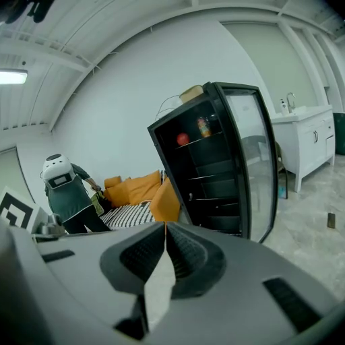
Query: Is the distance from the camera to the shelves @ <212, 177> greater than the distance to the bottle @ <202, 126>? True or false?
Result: True
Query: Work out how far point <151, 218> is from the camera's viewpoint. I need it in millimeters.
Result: Depth: 897 mm.
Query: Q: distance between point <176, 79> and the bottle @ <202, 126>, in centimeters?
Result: Looks like 94.6 cm.
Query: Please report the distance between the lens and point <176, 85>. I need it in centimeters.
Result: Approximately 97.0 cm.
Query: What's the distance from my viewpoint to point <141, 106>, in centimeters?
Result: It's roughly 112.1 cm from the lens.
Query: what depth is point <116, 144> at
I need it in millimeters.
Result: I'd estimate 1353 mm.
